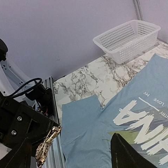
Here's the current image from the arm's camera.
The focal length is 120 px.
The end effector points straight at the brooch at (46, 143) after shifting 0.020 meters to the left and 0.005 meters down.
